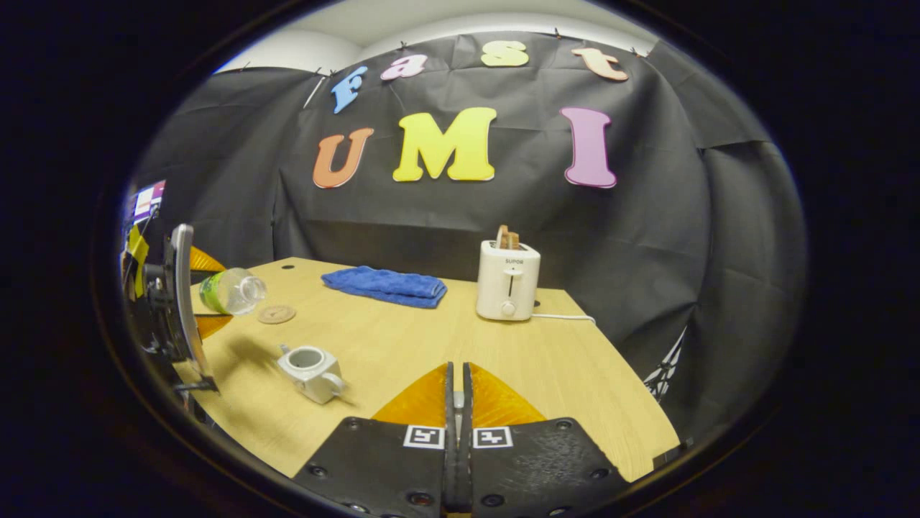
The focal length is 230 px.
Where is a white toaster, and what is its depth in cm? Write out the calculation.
Pixel: (509, 267)
Edges: (478, 278), (536, 284)
Span in pixels = √((536 − 478)² + (284 − 278)²) = 58 px
Real span ≈ 12.7 cm
Depth = focal length × real span ÷ span in pixels = 230 × 12.7 ÷ 58 = 50.4 cm
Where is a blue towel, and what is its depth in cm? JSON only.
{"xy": [413, 290], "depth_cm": 58.0}
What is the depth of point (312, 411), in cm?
16.9
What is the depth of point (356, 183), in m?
0.780
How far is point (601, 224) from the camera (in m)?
0.588
